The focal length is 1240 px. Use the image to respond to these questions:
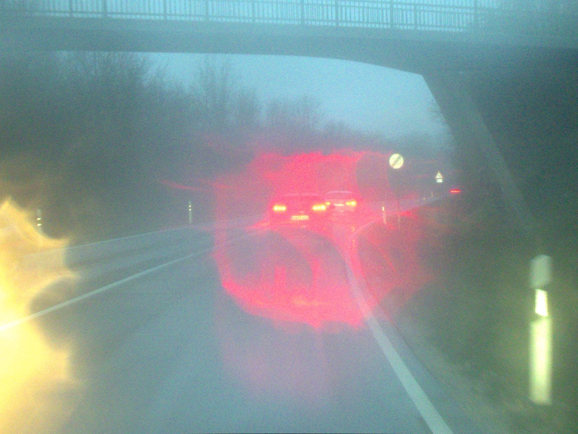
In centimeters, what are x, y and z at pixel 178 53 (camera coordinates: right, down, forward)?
(-270, -399, 3037)

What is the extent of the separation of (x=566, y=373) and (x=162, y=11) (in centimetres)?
2134

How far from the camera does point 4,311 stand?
16245 mm

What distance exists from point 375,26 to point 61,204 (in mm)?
10029

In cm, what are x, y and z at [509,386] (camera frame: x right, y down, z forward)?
(161, 123, 901)

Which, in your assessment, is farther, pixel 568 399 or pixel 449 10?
pixel 449 10

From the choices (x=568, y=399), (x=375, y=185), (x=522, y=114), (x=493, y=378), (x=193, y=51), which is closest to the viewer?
(x=568, y=399)

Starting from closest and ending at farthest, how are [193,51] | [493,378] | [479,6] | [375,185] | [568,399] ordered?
[568,399], [493,378], [193,51], [479,6], [375,185]

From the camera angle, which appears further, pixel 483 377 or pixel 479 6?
pixel 479 6

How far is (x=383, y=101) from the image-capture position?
4742 cm

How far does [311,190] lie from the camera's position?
3394cm

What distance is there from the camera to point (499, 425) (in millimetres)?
8693

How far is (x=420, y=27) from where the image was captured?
31.3 metres

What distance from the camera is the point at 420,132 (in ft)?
155

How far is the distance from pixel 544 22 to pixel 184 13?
33.1 feet

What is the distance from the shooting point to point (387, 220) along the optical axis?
47.5 m

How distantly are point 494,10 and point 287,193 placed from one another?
7409mm

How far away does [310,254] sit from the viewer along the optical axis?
1340 inches

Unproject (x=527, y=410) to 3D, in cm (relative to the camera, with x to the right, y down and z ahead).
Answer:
(172, 139, 895)

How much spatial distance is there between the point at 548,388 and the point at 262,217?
2554cm

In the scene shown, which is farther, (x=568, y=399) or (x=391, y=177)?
(x=391, y=177)

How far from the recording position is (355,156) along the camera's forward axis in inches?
1873

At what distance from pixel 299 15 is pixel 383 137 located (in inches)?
698
